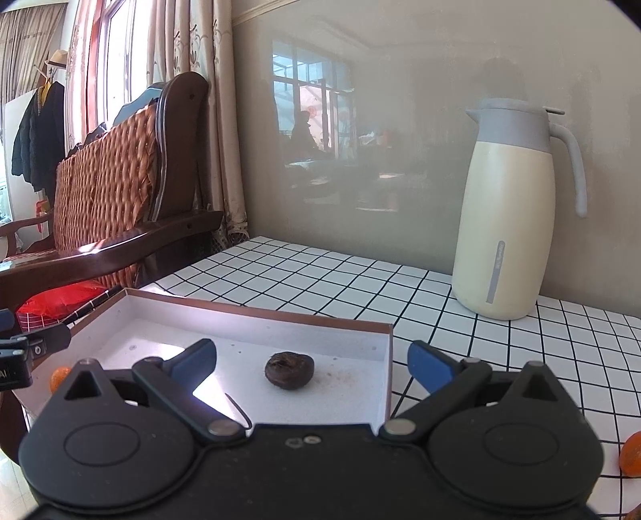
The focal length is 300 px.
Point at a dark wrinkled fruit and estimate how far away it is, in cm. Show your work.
Position in the image: (290, 371)
Edges: (265, 366), (312, 375)
Apparent size = sqrt((312 - 265)^2 + (375 - 366)^2) = 48 px
Physical size: about 4.1 cm
Depth = focal length * physical size / apparent size = 300 * 4.1 / 48 = 25.6 cm
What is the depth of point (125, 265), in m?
0.461
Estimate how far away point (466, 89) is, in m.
0.353
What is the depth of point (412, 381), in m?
0.254
